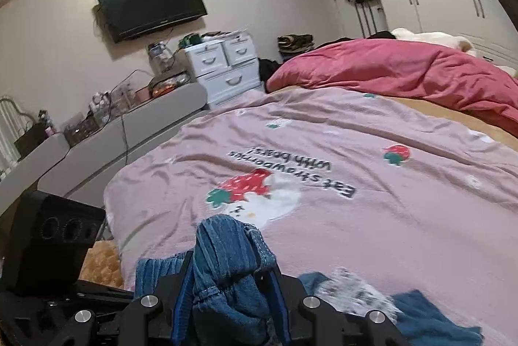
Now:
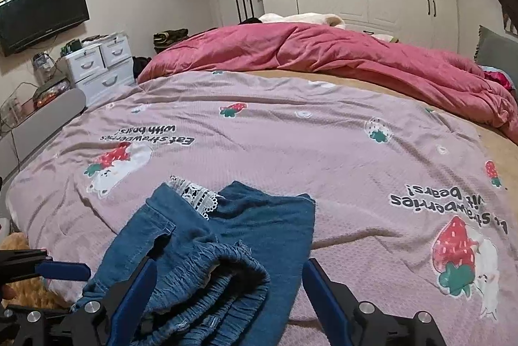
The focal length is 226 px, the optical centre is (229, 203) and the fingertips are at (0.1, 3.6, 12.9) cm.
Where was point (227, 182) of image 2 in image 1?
[403, 279]
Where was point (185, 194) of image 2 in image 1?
[357, 300]
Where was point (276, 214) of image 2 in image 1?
out of view
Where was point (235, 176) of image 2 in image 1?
[412, 271]
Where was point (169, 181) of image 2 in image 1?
[340, 277]
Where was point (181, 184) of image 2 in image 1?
[353, 284]
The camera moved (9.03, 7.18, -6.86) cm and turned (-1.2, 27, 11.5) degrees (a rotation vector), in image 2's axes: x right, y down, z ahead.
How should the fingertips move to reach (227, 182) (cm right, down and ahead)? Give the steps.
In image 1: (403, 279)
Lens distortion: too large to triangulate
Depth: about 30.5 cm
Right of the camera = (x - centre x) * depth / focal length = (227 - 229) * 30.5 / 226 = -0.3 cm
Down from the camera = (y - centre y) * depth / focal length = (182 - 203) * 30.5 / 226 = -2.8 cm
From the fingertips = (right, down, depth) - fingertips = (-0.3, -2.8, 30.5) - (0.1, 3.6, 12.9) = (-0.4, -6.4, 17.6) cm
If I closed now, would that point be between the fingertips? no
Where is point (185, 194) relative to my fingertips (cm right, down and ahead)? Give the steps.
In image 1: (357, 300)
Lens distortion: too large to triangulate
Depth: about 24.8 cm
Right of the camera = (x - centre x) * depth / focal length = (185 - 229) * 24.8 / 226 = -4.8 cm
Down from the camera = (y - centre y) * depth / focal length = (194 - 203) * 24.8 / 226 = -1.0 cm
From the fingertips = (right, down, depth) - fingertips = (-4.8, -1.0, 24.8) - (0.1, 3.6, 12.9) = (-4.9, -4.6, 11.9) cm
If I closed now, would that point be between the fingertips? no
